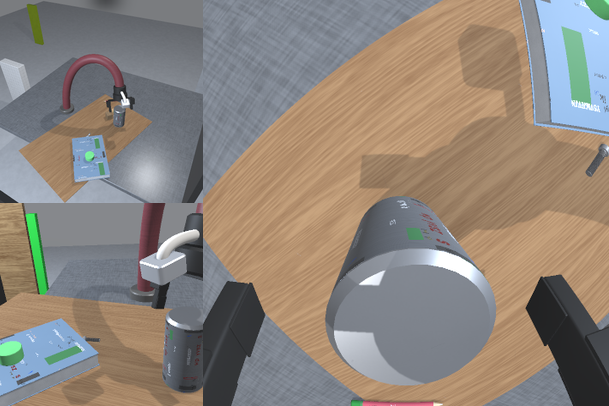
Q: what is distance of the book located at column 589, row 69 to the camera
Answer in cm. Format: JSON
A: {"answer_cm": 16.6}
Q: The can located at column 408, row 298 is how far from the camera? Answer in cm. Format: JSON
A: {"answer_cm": 8.4}
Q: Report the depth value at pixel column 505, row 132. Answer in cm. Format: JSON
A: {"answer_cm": 19.8}
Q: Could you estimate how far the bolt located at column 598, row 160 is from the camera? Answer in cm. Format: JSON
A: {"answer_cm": 19.9}
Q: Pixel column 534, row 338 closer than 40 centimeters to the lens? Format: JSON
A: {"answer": true}
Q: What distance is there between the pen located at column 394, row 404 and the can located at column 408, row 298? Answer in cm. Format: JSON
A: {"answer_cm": 24.9}
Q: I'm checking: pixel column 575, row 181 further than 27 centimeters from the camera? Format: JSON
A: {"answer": false}
